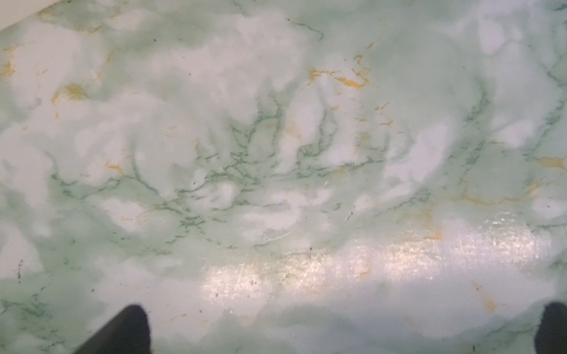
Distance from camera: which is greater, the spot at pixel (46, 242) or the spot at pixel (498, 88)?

the spot at pixel (46, 242)

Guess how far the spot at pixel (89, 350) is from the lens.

approximately 9.6 cm

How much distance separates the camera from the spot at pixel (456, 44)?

approximately 16.3 cm

